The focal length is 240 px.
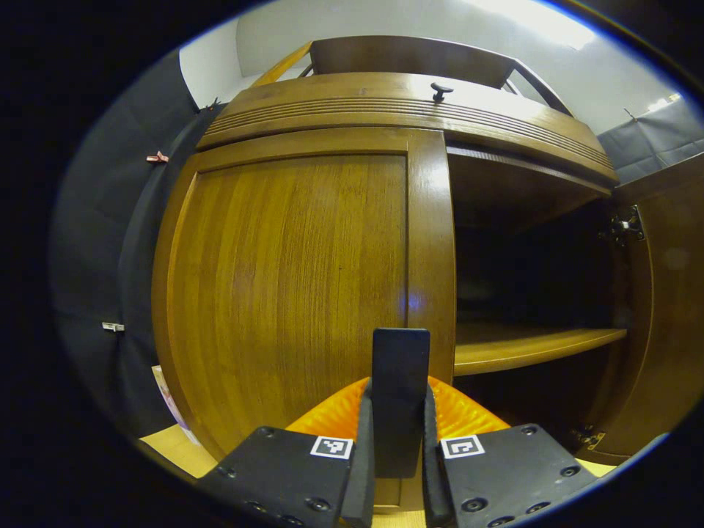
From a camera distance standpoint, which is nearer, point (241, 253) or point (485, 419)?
point (485, 419)

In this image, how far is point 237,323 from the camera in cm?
16.8

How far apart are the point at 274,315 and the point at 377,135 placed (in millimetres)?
186

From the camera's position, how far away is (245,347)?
0.165 metres

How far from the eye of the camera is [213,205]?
18.5 centimetres

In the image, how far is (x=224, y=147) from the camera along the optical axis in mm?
192

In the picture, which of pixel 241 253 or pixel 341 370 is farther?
pixel 241 253

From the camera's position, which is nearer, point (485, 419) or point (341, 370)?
point (485, 419)

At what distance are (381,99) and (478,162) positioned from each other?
0.131 metres

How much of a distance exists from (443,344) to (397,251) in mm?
83

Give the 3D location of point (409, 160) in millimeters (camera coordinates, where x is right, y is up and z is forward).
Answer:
(43, 95, 169)

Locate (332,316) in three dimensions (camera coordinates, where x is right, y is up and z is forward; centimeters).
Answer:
(-1.5, -4.2, 16.2)

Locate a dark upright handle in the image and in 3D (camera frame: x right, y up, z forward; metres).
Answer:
[401,356], at (0.024, -0.054, 0.110)

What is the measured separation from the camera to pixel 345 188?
0.174m

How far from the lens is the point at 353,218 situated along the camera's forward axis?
6.71 inches

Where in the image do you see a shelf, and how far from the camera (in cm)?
(537, 346), 16.4 cm

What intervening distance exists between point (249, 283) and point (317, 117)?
7.30 inches

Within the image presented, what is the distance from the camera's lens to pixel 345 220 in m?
0.171

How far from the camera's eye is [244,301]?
170mm
